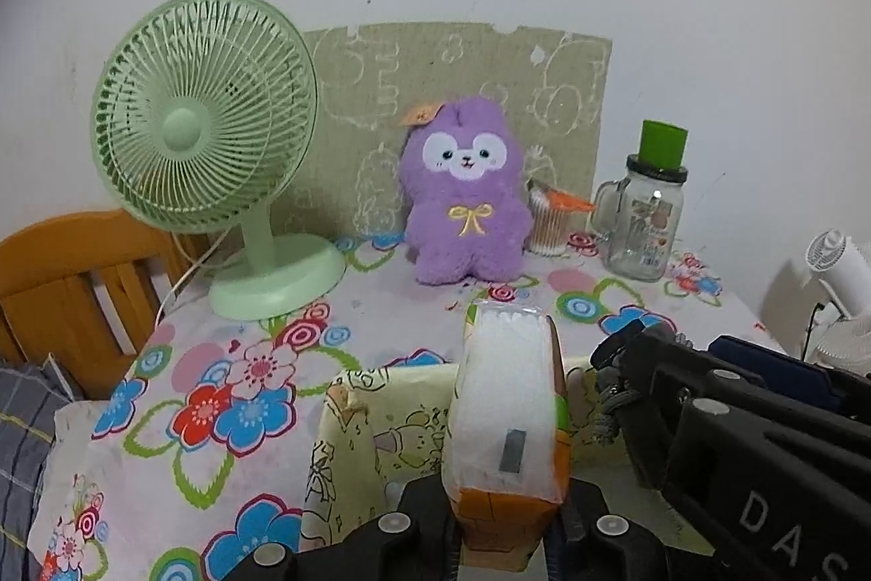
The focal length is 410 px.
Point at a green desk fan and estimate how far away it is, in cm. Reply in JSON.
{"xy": [202, 124], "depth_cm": 21.4}
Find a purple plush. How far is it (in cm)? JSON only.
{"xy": [461, 163], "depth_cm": 40.1}
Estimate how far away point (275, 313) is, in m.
0.38
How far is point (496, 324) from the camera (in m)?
0.10
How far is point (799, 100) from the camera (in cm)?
46.4
